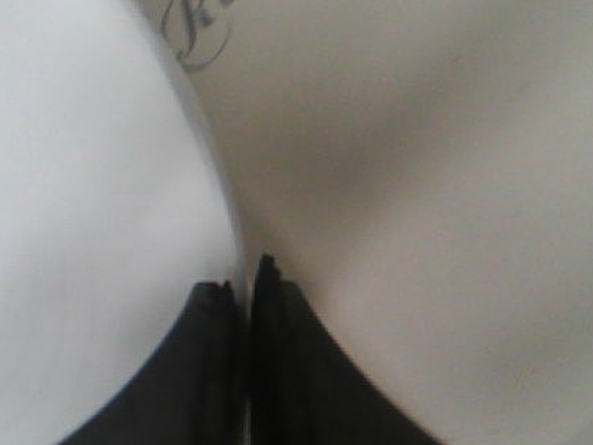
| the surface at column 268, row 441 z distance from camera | 88 millimeters |
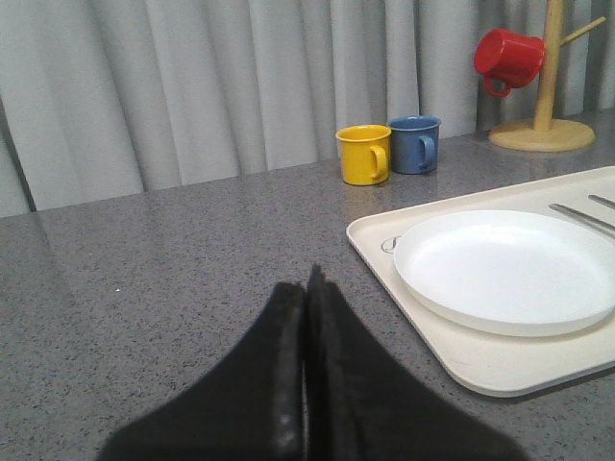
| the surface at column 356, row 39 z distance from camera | 718 millimeters |
